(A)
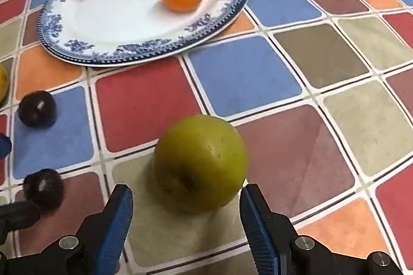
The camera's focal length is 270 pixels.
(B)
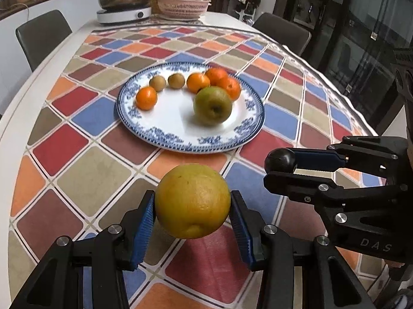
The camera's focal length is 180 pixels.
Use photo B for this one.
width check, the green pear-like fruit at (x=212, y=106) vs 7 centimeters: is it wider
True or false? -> false
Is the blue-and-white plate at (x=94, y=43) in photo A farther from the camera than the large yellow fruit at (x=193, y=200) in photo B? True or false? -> true
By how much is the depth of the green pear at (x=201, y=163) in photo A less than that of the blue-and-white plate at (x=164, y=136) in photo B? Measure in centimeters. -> 9.2 centimeters
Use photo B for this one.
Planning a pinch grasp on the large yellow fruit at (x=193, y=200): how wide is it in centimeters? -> 4.6 centimeters
